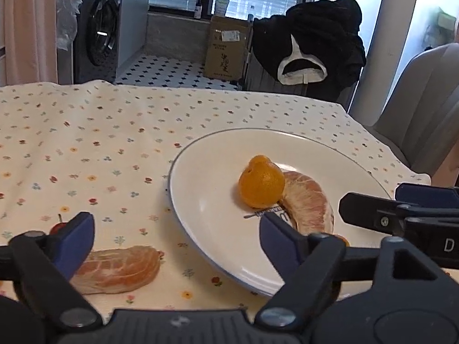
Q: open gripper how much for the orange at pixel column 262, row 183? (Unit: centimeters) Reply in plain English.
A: The width of the orange at pixel column 262, row 183 is 4.0 centimeters.
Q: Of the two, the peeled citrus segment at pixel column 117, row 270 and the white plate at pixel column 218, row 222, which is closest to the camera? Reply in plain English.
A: In the comparison between the peeled citrus segment at pixel column 117, row 270 and the white plate at pixel column 218, row 222, the closer to the camera is the peeled citrus segment.
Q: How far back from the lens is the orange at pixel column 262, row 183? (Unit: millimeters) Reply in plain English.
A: In camera coordinates, the orange at pixel column 262, row 183 has a depth of 280 millimeters.
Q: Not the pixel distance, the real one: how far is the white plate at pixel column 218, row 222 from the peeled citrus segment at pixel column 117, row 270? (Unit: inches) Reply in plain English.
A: The 3D distance between the white plate at pixel column 218, row 222 and the peeled citrus segment at pixel column 117, row 270 comes to 3.9 inches.
